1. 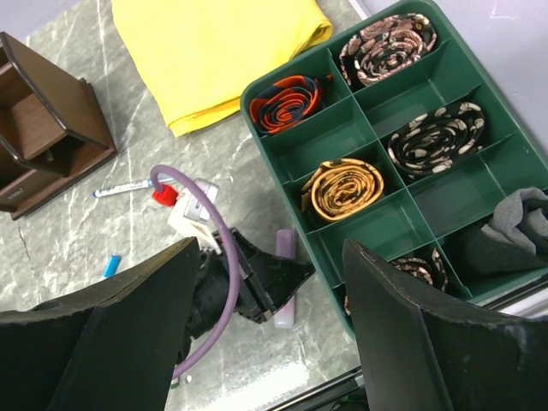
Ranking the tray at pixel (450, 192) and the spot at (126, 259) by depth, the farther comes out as the spot at (126, 259).
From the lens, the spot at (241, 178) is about 45.7 centimetres away.
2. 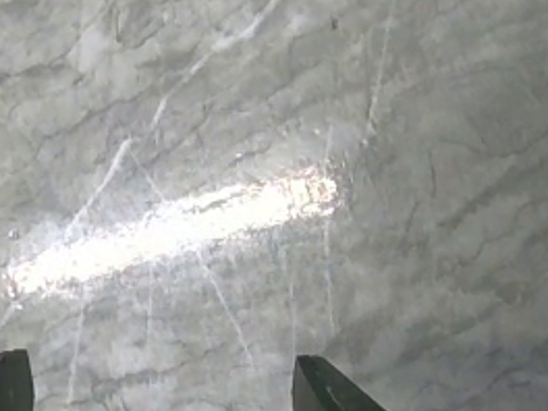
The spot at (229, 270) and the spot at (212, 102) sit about 4.3 centimetres from each other.
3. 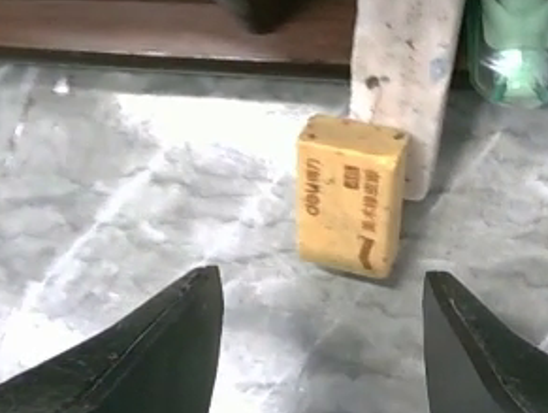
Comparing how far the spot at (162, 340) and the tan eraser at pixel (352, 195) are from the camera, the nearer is the spot at (162, 340).
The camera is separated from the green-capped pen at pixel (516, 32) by 14.6 centimetres.
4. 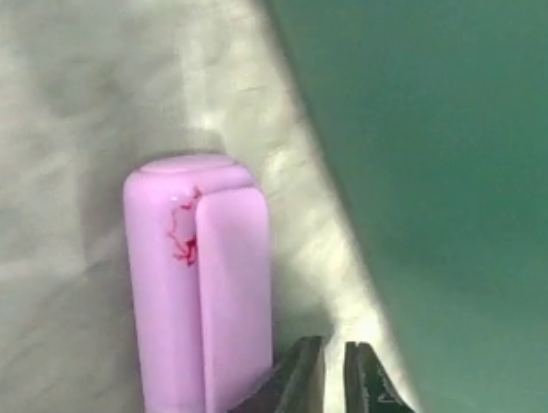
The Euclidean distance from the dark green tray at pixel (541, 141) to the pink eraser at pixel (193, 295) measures 5.9 centimetres.
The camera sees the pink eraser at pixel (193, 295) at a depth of 11.5 centimetres.
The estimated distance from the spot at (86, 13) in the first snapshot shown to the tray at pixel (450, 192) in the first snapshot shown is 63.8 centimetres.
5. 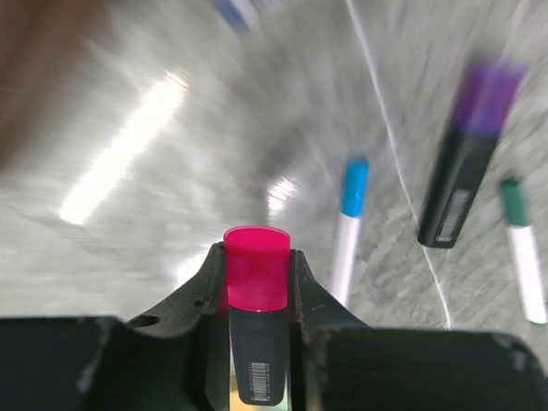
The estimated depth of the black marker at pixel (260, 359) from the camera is 14.5 centimetres.
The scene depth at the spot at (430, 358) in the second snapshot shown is 19.2 centimetres.
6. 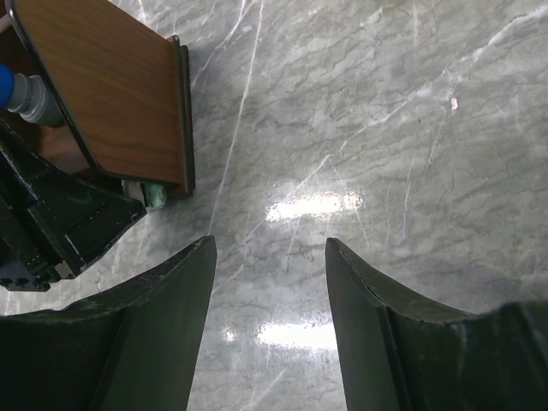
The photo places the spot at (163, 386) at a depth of 8.6 centimetres.
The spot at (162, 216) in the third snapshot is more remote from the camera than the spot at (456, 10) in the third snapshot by 5.3 centimetres.
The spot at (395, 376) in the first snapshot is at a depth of 7.8 centimetres.
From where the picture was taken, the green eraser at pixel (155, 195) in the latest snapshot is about 27.2 centimetres away.
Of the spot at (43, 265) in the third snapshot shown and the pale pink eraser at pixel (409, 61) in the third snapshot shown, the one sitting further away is the spot at (43, 265) in the third snapshot shown.
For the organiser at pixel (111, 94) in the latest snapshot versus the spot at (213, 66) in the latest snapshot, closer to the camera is the organiser at pixel (111, 94) in the latest snapshot.
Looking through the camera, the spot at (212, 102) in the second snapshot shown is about 21.3 centimetres away.
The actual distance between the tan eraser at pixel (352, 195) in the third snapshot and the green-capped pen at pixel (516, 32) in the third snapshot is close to 4.7 centimetres.
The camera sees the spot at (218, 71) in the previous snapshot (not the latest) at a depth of 18.1 centimetres.
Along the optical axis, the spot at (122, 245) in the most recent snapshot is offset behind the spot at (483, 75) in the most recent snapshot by 13.0 centimetres.
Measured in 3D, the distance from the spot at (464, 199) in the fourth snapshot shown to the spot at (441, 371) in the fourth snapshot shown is 5.9 centimetres.
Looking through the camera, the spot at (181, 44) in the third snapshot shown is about 18.2 centimetres away.
